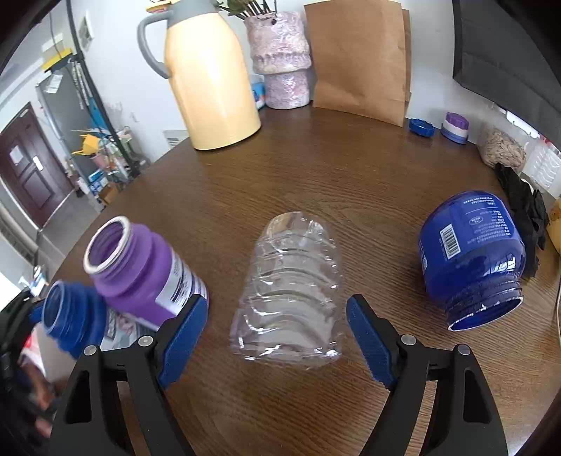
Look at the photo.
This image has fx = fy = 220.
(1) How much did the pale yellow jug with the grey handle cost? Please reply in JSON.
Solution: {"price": null, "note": "The photo doesn't show what the jug cost, so I can't tell."}
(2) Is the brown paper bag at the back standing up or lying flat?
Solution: The brown paper bag is standing upright.
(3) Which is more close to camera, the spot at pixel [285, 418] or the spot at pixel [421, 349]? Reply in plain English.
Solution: Going with the spot at pixel [421, 349].
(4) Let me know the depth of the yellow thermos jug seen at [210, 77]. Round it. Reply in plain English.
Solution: It's about 25 centimetres away.
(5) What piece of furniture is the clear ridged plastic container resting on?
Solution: The clear ridged container is resting on a brown wooden table.
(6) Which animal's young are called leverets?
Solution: Young hares are called leverets.
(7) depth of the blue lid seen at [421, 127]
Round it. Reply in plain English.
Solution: It's roughly 28 centimetres from the lens.
